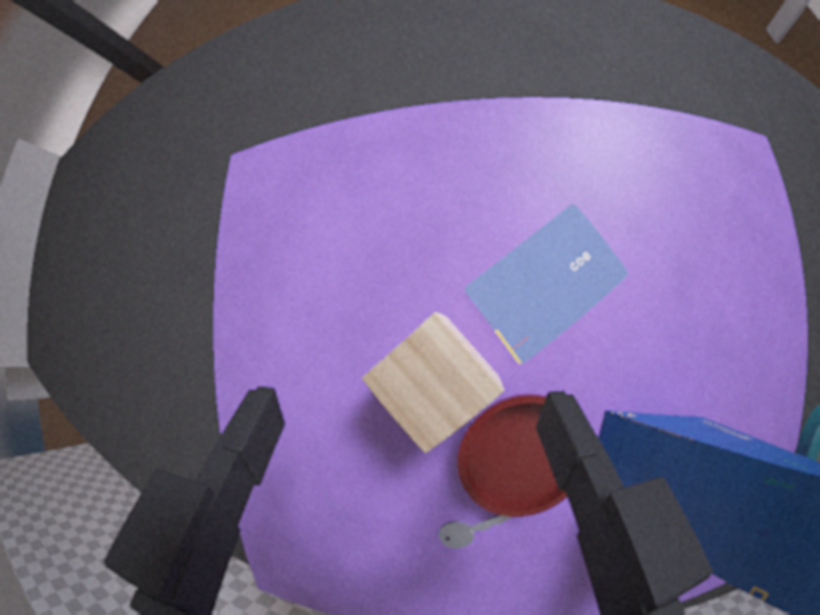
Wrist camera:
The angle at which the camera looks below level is 77°.
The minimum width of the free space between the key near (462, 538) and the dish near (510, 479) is 0.5 centimetres.
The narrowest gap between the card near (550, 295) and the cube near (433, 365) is 1.3 centimetres.
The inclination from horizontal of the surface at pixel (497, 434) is 0°.
